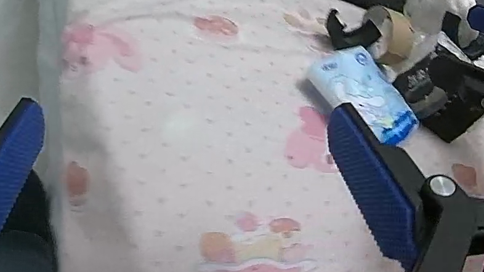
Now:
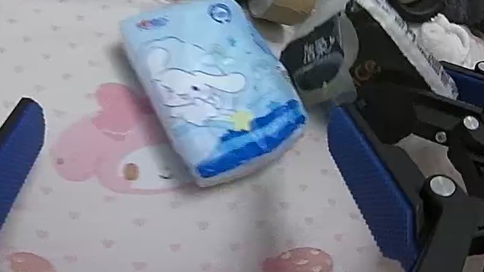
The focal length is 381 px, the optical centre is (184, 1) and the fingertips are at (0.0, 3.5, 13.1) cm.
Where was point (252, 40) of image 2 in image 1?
[379, 75]
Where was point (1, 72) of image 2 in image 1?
[234, 102]
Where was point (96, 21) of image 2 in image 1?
[282, 65]
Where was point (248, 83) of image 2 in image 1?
[385, 101]
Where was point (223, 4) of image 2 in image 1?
[362, 53]
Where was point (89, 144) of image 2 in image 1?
[303, 145]
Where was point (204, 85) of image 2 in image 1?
[364, 103]
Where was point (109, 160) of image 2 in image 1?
[316, 154]
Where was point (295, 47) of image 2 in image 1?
[402, 78]
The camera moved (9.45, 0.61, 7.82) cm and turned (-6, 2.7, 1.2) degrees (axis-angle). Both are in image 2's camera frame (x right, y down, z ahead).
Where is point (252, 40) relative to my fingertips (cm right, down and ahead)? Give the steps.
Match in image 1: (379, 75)
Lens distortion: too large to triangulate
Estimated depth ≈ 16.2 cm
Right of the camera = (x − centre x) × depth / focal length = (252 − 184) × 16.2 / 381 = 2.9 cm
Down from the camera = (y − centre y) × depth / focal length = (40 − 1) × 16.2 / 381 = 1.7 cm
From the fingertips = (right, down, depth) − fingertips = (2.9, 1.7, 16.2) − (0.0, 3.5, 13.1) = (2.9, -1.8, 3.1) cm
Would closing now pinch that exact spot? no
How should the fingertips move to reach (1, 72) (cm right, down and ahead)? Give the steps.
Match in image 1: (234, 102)
Lens distortion: too large to triangulate
Estimated depth ≈ 14.2 cm
Right of the camera ≈ -7.6 cm
Down from the camera ≈ 2.9 cm
From the fingertips = (right, down, depth) − fingertips = (-7.6, 2.9, 14.2) − (0.0, 3.5, 13.1) = (-7.6, -0.6, 1.1) cm
Would closing now pinch that exact spot? no
